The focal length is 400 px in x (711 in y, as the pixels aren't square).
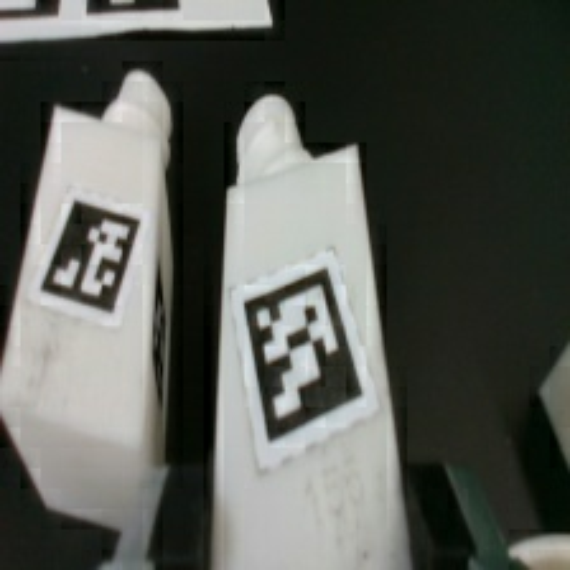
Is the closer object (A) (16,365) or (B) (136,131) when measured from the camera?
(A) (16,365)

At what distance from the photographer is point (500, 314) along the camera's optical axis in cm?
16.9

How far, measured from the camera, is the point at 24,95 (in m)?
0.19

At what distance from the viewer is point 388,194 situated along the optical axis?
7.43 inches

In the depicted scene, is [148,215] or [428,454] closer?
[148,215]

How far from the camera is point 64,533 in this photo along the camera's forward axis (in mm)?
121

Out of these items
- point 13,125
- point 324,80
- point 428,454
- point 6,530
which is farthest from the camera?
point 324,80

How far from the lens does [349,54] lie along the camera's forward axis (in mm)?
227

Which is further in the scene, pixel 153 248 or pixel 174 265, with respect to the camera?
pixel 174 265

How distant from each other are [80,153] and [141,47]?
9.5cm

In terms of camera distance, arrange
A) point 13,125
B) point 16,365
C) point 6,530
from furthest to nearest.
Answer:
point 13,125 → point 6,530 → point 16,365

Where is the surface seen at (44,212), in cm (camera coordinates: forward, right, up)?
(11.6, -7.0, 1.1)

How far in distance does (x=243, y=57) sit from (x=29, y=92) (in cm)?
10.2

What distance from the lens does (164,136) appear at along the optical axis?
153 millimetres

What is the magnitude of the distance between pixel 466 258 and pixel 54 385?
160mm

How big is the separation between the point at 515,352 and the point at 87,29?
0.22 metres

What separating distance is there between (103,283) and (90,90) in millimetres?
107

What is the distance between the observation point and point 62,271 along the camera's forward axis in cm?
10.9

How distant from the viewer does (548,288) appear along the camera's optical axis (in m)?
0.18

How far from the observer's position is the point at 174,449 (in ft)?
0.44

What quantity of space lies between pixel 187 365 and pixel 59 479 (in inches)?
1.82

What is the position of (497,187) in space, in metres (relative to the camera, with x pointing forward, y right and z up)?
(0.199, 0.103, 0.026)

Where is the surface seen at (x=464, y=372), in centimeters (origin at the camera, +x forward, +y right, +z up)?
(15.7, 6.8, -2.0)
